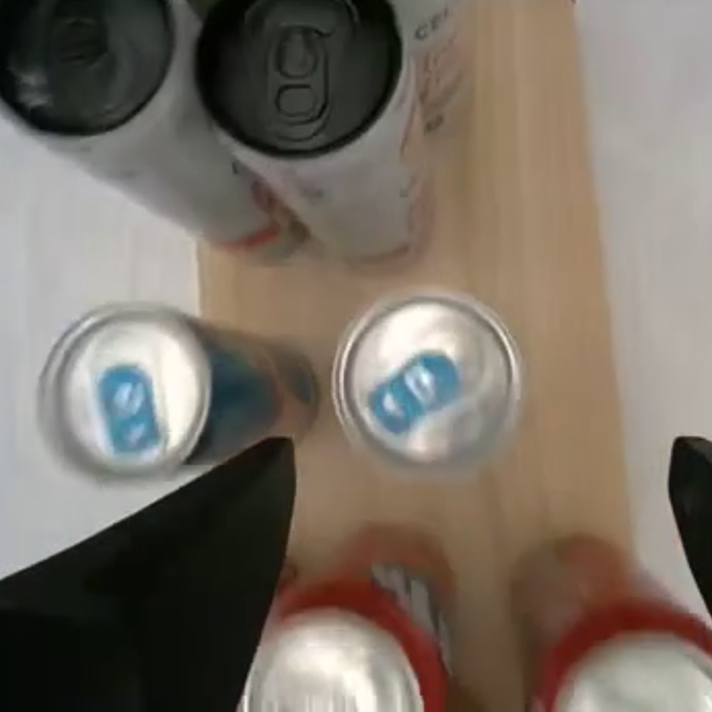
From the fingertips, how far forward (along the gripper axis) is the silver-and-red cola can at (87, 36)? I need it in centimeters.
8.8 cm

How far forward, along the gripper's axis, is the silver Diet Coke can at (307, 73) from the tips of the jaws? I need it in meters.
0.079 m

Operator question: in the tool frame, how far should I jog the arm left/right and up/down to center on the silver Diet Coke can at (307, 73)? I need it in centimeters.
3.7 cm left, 6.3 cm up

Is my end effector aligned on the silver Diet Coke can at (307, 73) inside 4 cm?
no

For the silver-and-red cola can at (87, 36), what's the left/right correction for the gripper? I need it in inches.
3.7 in left

